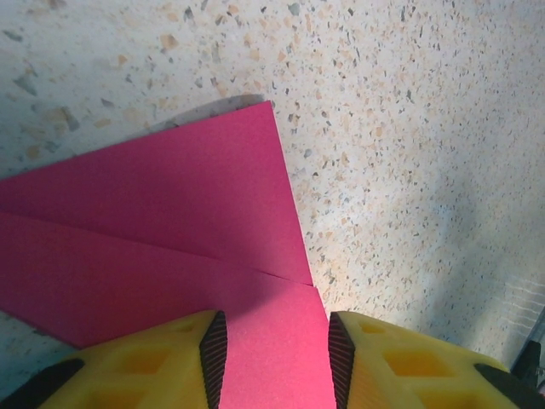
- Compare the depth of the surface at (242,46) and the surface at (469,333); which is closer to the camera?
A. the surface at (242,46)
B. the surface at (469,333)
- A.
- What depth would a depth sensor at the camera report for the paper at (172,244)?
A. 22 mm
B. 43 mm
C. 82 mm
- C.
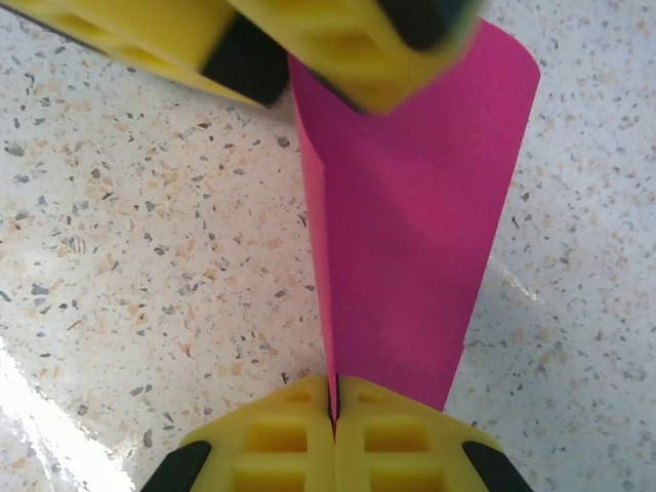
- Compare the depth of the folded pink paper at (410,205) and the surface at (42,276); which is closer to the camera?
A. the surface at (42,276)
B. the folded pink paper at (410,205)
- A.
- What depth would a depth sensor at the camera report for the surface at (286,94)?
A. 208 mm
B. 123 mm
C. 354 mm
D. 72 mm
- B.
